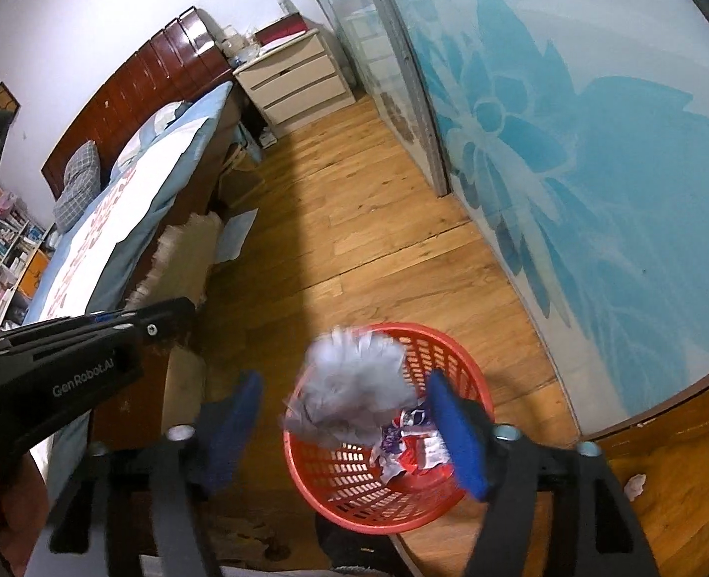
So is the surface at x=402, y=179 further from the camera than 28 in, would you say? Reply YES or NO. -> YES
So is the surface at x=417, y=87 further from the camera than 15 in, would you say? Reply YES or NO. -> YES
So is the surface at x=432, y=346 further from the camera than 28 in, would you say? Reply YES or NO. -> NO
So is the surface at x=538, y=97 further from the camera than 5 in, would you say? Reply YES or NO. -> YES
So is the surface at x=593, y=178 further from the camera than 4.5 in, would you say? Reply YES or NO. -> YES
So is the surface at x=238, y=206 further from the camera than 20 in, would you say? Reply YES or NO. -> YES
